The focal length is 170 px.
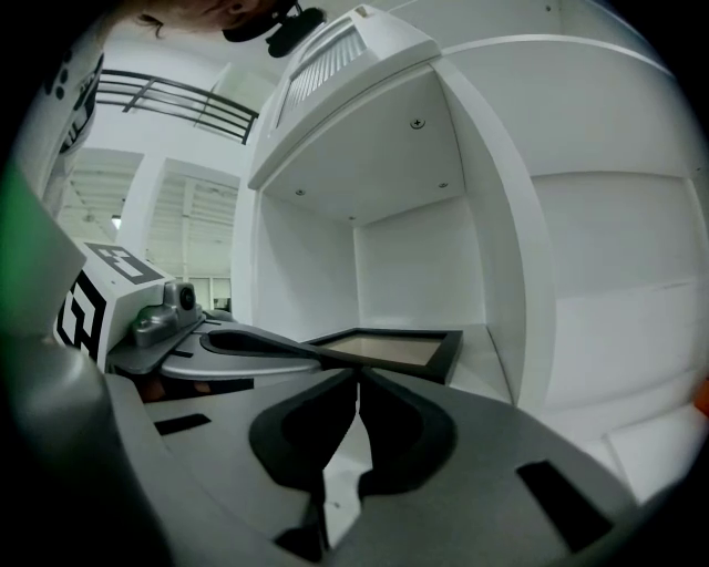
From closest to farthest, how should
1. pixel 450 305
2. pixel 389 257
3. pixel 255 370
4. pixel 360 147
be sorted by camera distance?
pixel 255 370
pixel 360 147
pixel 450 305
pixel 389 257

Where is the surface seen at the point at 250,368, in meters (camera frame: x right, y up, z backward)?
(-0.062, -0.049, -0.083)

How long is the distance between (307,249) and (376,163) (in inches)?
7.06

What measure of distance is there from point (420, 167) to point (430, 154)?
1.08 inches

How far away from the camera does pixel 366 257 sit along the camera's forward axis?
0.398 metres

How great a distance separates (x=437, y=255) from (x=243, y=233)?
1.354 meters

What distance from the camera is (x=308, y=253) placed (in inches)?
11.49

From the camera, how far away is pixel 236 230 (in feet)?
4.147

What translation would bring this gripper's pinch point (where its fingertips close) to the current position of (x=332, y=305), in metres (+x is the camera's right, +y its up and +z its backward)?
(-0.041, 0.011, -0.228)

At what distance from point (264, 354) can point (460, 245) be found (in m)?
0.329

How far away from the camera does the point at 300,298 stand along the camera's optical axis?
10.69 inches

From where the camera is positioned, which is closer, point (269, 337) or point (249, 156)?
point (269, 337)

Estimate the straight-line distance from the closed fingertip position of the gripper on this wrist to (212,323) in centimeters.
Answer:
12.3

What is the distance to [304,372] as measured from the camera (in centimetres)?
10.2

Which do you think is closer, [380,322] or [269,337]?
[269,337]

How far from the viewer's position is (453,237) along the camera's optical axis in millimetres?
281

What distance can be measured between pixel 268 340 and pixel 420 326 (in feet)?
0.927

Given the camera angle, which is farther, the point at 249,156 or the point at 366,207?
the point at 249,156

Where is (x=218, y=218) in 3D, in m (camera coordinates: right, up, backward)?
(-2.149, 1.026, -2.077)

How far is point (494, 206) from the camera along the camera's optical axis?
0.091 meters

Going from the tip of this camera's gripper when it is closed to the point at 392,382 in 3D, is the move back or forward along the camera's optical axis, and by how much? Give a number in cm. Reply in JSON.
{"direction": "back", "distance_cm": 2.4}

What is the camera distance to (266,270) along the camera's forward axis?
22.6 centimetres

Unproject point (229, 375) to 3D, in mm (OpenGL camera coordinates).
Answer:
(-68, -50, -71)

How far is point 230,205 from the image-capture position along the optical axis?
1872mm

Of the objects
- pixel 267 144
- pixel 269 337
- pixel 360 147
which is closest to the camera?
pixel 269 337

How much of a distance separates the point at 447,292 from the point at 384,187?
0.217 meters

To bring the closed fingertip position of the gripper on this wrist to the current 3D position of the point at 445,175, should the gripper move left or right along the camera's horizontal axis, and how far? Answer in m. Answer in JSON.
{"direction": "right", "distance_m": 0.142}
